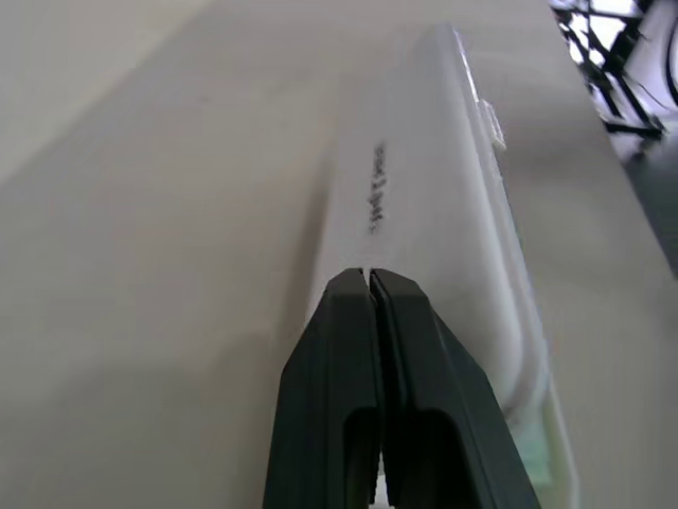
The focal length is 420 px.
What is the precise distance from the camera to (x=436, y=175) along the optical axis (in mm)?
122

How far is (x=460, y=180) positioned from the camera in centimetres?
11.3

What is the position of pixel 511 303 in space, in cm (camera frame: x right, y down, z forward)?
(3.6, 1.0, 8.7)

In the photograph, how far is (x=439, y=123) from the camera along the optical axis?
0.134 metres

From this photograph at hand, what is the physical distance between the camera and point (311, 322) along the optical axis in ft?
0.238

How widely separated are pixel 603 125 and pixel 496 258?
0.280 metres

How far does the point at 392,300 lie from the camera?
76 millimetres

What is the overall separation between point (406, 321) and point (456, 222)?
44mm

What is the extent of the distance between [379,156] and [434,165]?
0.035 meters

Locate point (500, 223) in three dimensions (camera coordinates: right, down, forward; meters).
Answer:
(0.039, -0.008, 0.100)

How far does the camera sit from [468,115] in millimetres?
128

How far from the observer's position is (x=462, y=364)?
0.067 m

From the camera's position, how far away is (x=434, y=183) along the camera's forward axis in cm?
12.1

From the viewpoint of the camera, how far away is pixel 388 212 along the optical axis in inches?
5.21

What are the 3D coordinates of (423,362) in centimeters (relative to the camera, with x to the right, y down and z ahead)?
(1.3, 1.6, 6.5)
